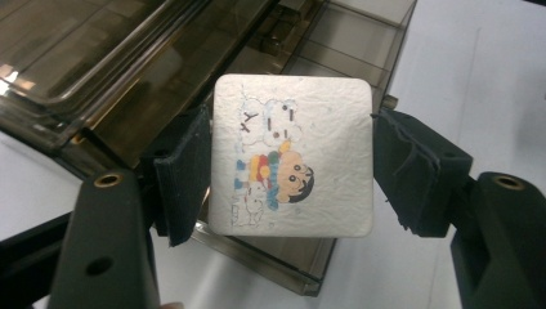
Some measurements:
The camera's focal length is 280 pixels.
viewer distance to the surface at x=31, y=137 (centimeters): 6.2
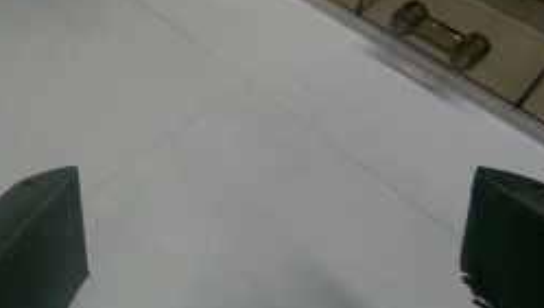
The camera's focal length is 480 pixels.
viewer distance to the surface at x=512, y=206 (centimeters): 8.5
